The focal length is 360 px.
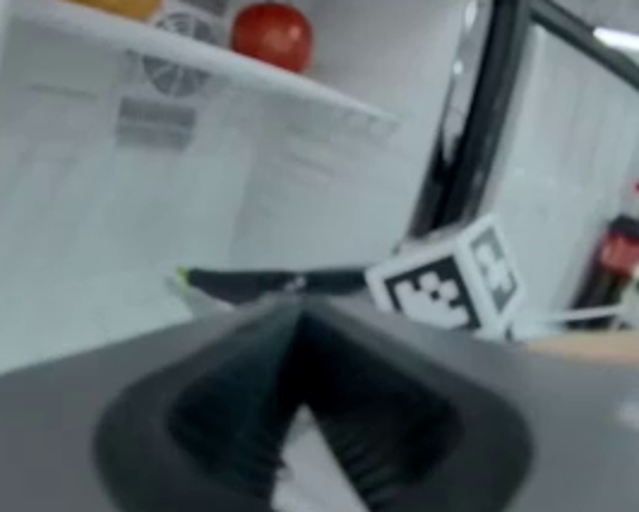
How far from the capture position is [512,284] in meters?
0.25

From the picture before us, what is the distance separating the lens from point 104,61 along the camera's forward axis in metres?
0.24

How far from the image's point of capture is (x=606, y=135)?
40.4 centimetres

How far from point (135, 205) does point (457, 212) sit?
12.93 inches

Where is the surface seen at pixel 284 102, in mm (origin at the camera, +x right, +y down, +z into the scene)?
(-44, -192, 427)

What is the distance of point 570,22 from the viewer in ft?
1.01

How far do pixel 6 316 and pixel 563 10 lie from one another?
0.65m

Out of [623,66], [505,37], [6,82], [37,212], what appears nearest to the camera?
[6,82]

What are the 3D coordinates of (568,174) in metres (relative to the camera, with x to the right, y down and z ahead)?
(0.314, -0.081, 0.405)

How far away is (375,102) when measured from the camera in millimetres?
371

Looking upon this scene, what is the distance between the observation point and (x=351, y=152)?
39.9 cm

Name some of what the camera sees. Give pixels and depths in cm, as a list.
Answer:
- long eggplant (243, 284): 36.1 cm
- marker cube (455, 275): 21.7 cm

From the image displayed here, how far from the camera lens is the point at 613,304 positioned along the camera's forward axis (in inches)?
19.05

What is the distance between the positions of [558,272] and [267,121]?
0.45 m

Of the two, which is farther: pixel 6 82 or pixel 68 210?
pixel 68 210

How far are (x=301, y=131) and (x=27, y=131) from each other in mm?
302

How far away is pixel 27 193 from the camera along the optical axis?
250mm

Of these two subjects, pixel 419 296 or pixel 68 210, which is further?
pixel 68 210
